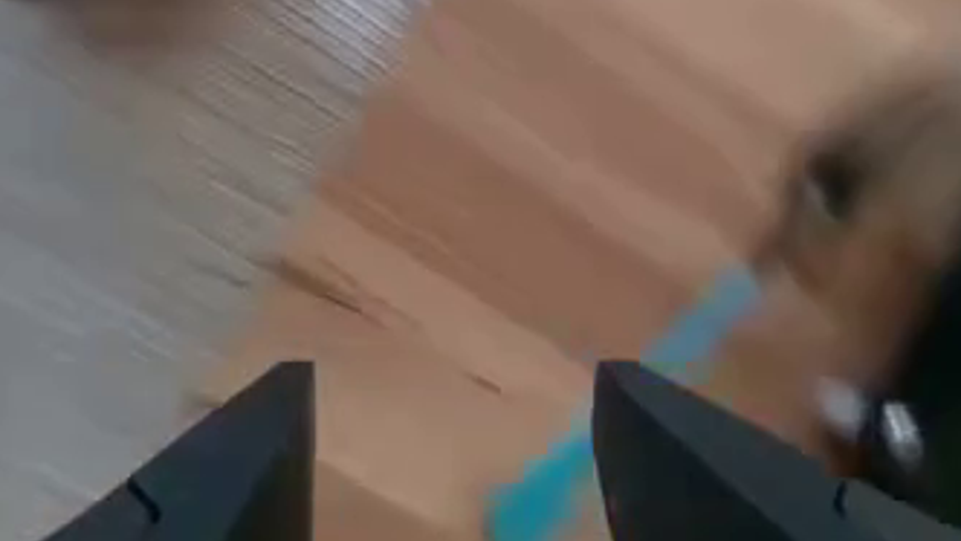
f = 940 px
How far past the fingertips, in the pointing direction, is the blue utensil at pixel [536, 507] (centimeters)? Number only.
10.6
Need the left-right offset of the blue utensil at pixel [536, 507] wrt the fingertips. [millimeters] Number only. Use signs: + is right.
31
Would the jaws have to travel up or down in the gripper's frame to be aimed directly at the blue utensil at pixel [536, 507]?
down
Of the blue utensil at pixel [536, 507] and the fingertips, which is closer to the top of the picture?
the fingertips
